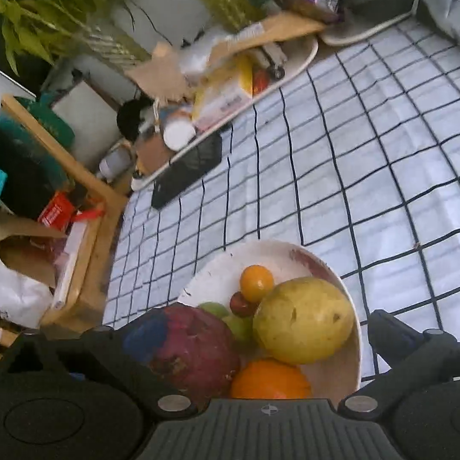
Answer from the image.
Query: To slide the round yellow-brown fruit at (x=304, y=320) toward the centre of the photo, which side of it should you push on, right or left?
Result: right
Query: Applying a synthetic depth-of-field filter focused right near the lens, which would lose less detail, the round yellow-brown fruit at (x=304, y=320) or the red fruit at (x=241, y=307)?
Result: the round yellow-brown fruit
Query: If the rule is 'grab the red fruit at (x=241, y=307) unless it is farther from the camera than the round yellow-brown fruit at (x=304, y=320)', should the red fruit at (x=241, y=307) be grabbed?
Result: no
